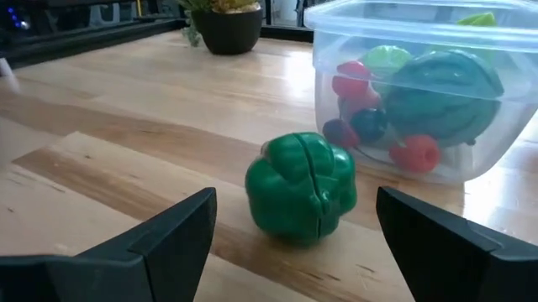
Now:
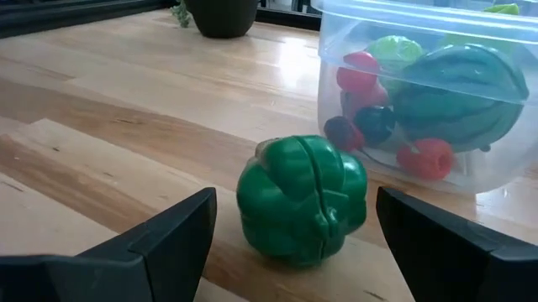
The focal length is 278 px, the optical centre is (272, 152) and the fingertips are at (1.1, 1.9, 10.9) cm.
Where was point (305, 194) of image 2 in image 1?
[300, 178]
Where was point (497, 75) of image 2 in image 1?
[473, 76]
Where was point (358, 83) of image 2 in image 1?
[352, 89]
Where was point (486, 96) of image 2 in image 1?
[465, 95]
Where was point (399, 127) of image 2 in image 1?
[391, 127]
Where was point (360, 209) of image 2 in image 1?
[349, 191]
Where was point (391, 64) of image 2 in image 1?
[382, 71]
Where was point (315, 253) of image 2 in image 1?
[313, 231]
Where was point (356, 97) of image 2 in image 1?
[350, 102]
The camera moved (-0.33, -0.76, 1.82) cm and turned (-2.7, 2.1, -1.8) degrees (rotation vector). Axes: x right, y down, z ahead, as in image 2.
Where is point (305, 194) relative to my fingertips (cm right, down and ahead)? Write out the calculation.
In image 1: (300, 178)
Lens distortion: small
Corrected for the turn = (300, 178) rotated by (2.7, -2.1, 1.8) degrees = (289, 165)
Disparity in y = 165 - 194 = -29 px
Pixels from centre = 165 - 152 = 13 px
Depth = (focal length * move down - pixels from centre * move ahead) / disparity = (278 * (-0.76) - 13 * 1.82) / (-29) = (-211.28 - 23.66) / (-29) = -234.94 / (-29) = 8.1 cm
Right of the camera = (x - centre x) * depth / focal length = (305 - 272) * 8.1 / 278 = 1.0 cm
Down from the camera = (y - centre y) * depth / focal length = (194 - 152) * 8.1 / 278 = 1.2 cm
From the fingertips = (right, down, depth) - fingertips = (1.0, 1.2, 8.1) - (1.1, 1.9, 10.9) = (-0.1, -0.7, -2.8) cm
Would closing now pinch that exact spot? maybe
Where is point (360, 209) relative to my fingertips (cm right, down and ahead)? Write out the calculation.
In image 1: (349, 191)
Lens distortion: small
Corrected for the turn = (349, 191) rotated by (2.7, -2.1, 1.8) degrees = (337, 180)
Disparity in y = 180 - 209 = -29 px
Pixels from centre = 180 - 152 = 28 px
Depth = (focal length * move down - pixels from centre * move ahead) / disparity = (278 * (-0.76) - 28 * 1.82) / (-29) = (-211.28 - 50.96) / (-29) = -262.24 / (-29) = 9.0 cm
Right of the camera = (x - centre x) * depth / focal length = (360 - 272) * 9.0 / 278 = 2.8 cm
Down from the camera = (y - centre y) * depth / focal length = (209 - 152) * 9.0 / 278 = 1.8 cm
From the fingertips = (right, down, depth) - fingertips = (2.8, 1.8, 9.0) - (1.1, 1.9, 10.9) = (1.7, -0.1, -1.9) cm
Would closing now pinch that exact spot? yes
